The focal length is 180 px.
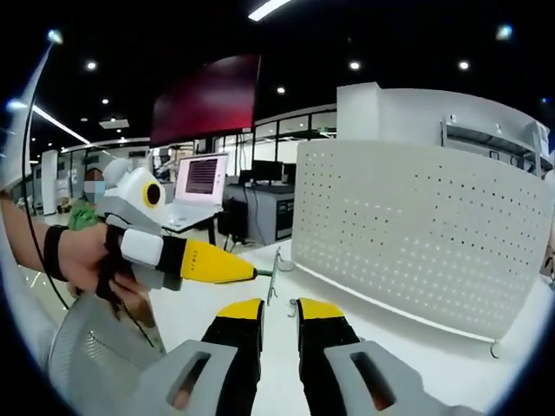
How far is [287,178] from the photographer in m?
4.00

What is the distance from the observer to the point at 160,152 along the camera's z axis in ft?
15.66

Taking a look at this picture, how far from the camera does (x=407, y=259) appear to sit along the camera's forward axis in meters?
0.31

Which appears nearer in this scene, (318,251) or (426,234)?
(426,234)

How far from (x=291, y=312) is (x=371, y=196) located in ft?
0.99

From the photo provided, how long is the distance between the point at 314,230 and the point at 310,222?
2.4 cm

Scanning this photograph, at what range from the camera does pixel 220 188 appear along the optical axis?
2.392 feet

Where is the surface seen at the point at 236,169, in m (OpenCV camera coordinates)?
(-1.401, -1.430, 5.608)

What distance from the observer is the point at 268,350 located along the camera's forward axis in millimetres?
252

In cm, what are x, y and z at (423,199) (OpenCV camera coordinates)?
(27.5, -2.8, 27.3)

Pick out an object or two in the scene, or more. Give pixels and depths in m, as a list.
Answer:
- dark red screen [206, 100]: 0.578 m
- open laptop [198, 186]: 0.777 m

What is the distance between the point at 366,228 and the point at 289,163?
4.04 m

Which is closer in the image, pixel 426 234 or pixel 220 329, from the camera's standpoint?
pixel 220 329

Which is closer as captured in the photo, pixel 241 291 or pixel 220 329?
pixel 220 329

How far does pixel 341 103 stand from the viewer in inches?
95.70

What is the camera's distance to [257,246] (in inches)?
98.44

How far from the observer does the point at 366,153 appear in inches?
13.82

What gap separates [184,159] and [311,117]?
368.8cm
